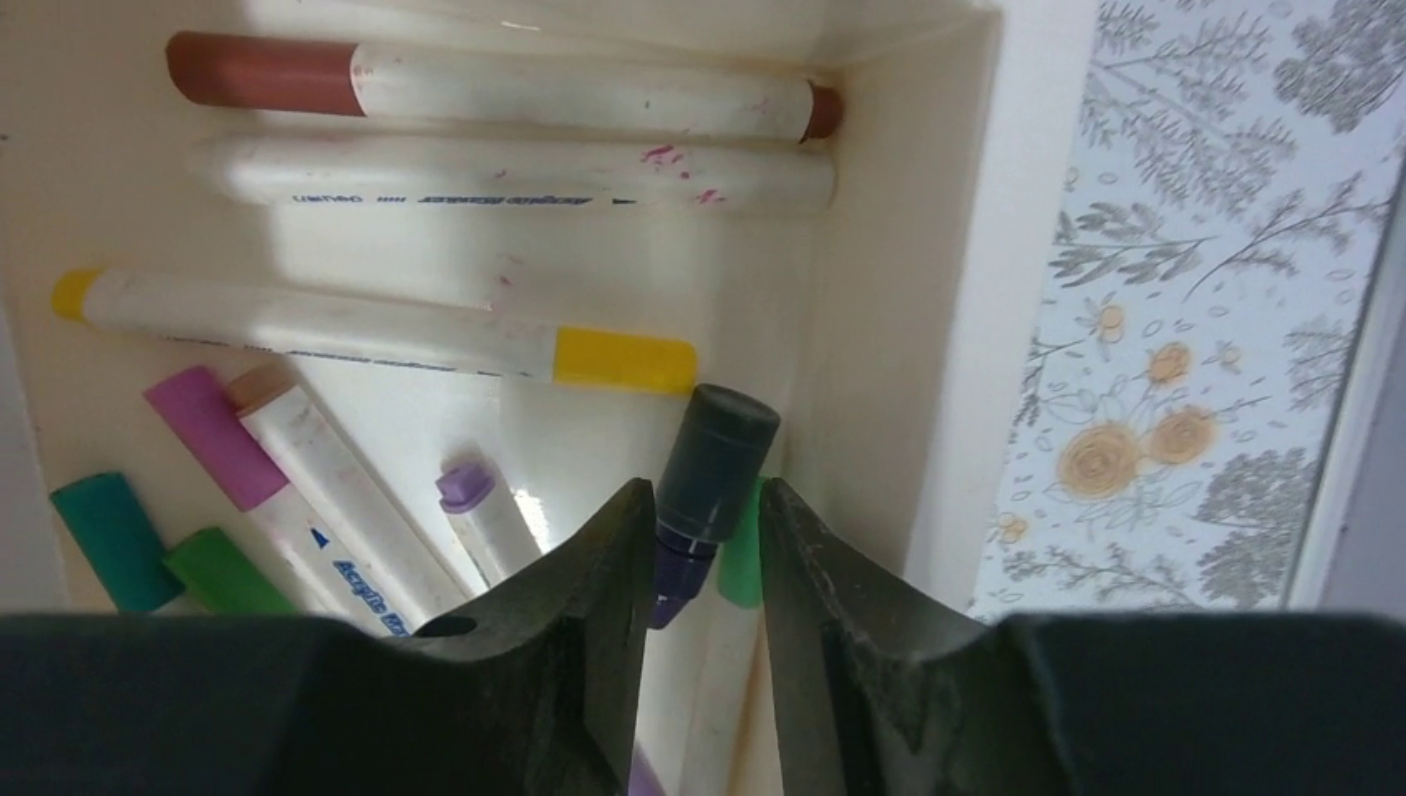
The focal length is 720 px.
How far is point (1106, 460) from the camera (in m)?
0.345
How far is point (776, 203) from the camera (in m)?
0.150
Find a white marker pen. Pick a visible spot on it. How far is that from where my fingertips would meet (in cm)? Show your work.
Where the fingertips would meet: at (705, 494), depth ≈ 14.9 cm
White marker pen: at (281, 415), depth ≈ 14.5 cm
Forward = object depth - fingertip depth = 14.5 - 14.9 = -0.4 cm
Right of the fingertips ≈ -8.6 cm
Down from the fingertips ≈ -1.6 cm
Straight-line distance = √(forward² + right² + down²) = √((-0.4)² + (-8.6)² + (-1.6)²) = 8.8 cm
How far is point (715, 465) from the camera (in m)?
0.154
